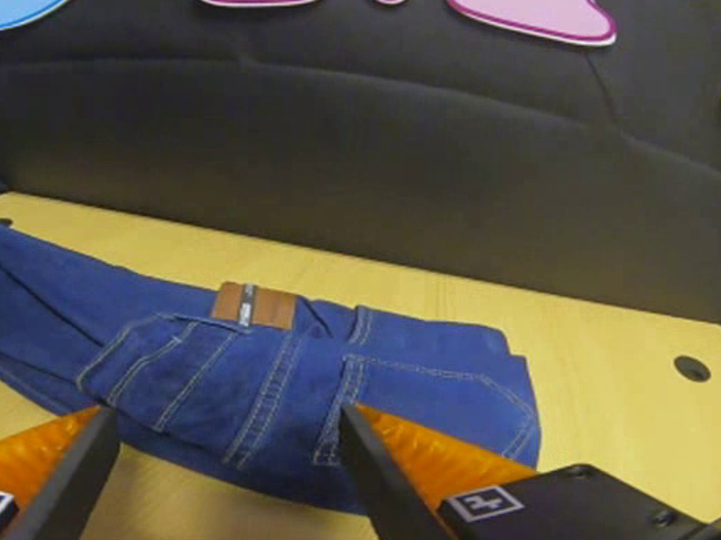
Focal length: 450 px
<question>what depth is point (485, 411) at
A. 702 millimeters B. 171 millimeters C. 274 millimeters D. 439 millimeters</question>
<answer>C</answer>
<question>Depth-wise, which is further back, point (368, 338) or point (115, 141)?
A. point (115, 141) B. point (368, 338)</question>
<answer>A</answer>
<question>Which is closer to where the photo was taken from, point (443, 325) or point (350, 343)?
A. point (443, 325) B. point (350, 343)</question>
<answer>B</answer>
<question>How far is it from point (350, 343) over to point (377, 485)?
A. 107 millimeters B. 217 millimeters C. 53 millimeters</question>
<answer>B</answer>
<question>What's the camera depth reading for point (377, 485)?
A. 118 millimeters B. 77 millimeters</question>
<answer>A</answer>
<question>What depth does the camera see point (429, 350) at?
A. 348 millimeters B. 201 millimeters</question>
<answer>A</answer>
